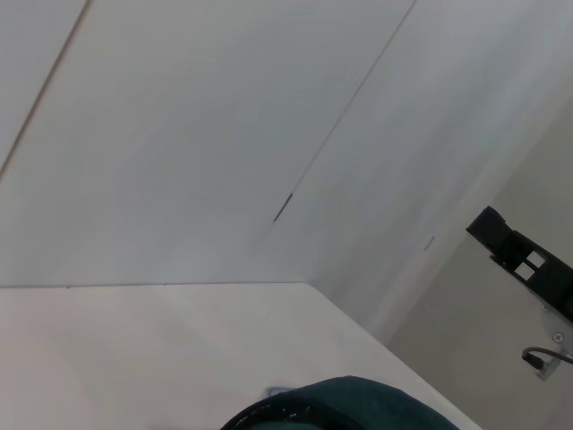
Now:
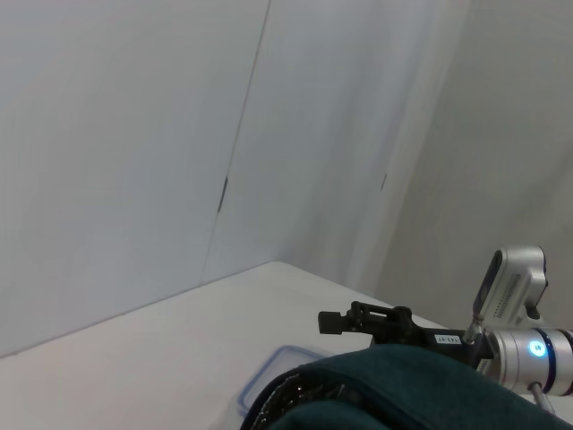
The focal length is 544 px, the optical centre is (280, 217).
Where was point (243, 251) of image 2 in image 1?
[282, 263]
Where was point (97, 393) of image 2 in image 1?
[127, 344]
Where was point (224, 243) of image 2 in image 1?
[269, 250]
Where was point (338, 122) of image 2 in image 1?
[406, 174]
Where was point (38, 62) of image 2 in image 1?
[180, 49]
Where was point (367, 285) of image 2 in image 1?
[381, 336]
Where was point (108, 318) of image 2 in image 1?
[152, 283]
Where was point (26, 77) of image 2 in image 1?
[166, 59]
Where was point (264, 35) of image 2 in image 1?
[368, 78]
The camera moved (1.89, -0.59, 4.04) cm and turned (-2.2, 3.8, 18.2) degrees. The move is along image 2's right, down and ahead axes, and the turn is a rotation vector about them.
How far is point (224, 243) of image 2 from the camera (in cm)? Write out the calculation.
Match in image 1: (269, 250)
Lens distortion: small
With the camera's turn undone = (269, 250) rotated by (2.2, -3.8, -18.2) degrees = (241, 237)
Parallax in x = 241 − 224 = 17 px
Pixels from centre = 241 − 280 = -39 px
Depth = (focal length × move right − pixels from centre × move ahead) ÷ parallax = (544 × 1.89 − (-39) × 4.04) ÷ 17 = (1028.16 − (-157.56)) ÷ 17 = 1185.72 ÷ 17 = 69.7 cm
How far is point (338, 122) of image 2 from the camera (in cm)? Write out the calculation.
Match in image 1: (406, 174)
Lens distortion: small
With the camera's turn undone = (406, 174) rotated by (2.2, -3.8, -18.2) degrees = (347, 123)
Parallax in x = 347 − 338 = 9 px, too small to triangulate
Depth by eye ≈ 92.6 cm
